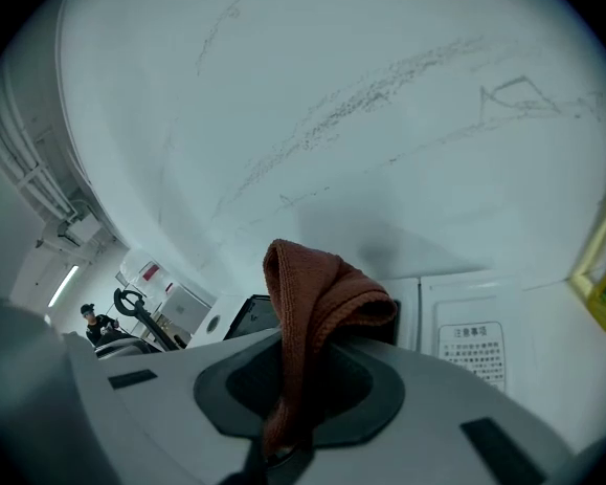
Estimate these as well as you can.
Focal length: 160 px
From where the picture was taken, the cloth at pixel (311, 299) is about 9 cm away.
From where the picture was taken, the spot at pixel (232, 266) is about 29 cm away.
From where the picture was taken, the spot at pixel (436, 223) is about 9 cm away.
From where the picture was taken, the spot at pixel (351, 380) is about 6 cm away.
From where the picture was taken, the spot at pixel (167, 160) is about 16 cm away.
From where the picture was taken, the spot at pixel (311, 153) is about 10 cm away.
